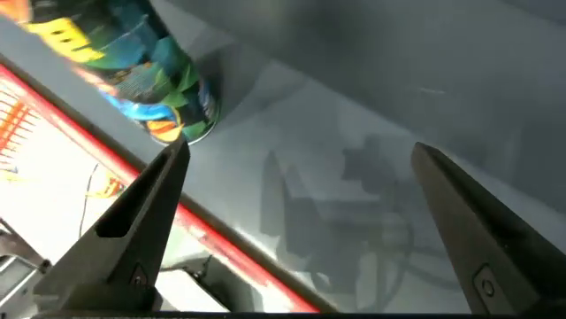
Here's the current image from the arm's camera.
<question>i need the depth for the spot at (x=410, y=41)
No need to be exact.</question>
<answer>26 cm</answer>
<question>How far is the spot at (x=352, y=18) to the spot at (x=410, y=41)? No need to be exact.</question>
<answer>6 cm</answer>
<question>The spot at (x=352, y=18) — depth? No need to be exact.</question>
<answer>27 cm</answer>
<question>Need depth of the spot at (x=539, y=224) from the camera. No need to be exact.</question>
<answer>21 cm</answer>
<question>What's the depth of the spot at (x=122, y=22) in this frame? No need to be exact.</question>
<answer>14 cm</answer>
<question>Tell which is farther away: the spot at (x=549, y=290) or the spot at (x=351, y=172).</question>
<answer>the spot at (x=351, y=172)</answer>
